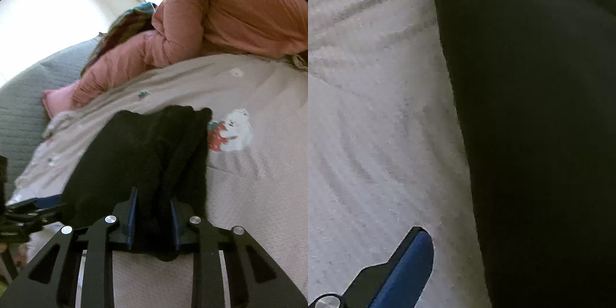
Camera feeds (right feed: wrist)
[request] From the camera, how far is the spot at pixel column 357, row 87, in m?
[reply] Its depth is about 0.195 meters.
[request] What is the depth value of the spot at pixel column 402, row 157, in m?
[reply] Depth: 0.173 meters.
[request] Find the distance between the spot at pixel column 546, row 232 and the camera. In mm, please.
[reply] Estimated at 109 millimeters.
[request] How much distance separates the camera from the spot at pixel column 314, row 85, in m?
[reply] 0.195 meters, roughly.
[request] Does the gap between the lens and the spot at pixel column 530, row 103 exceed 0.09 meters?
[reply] Yes.
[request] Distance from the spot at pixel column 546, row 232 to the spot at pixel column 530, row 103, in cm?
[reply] Approximately 4.7 centimeters.
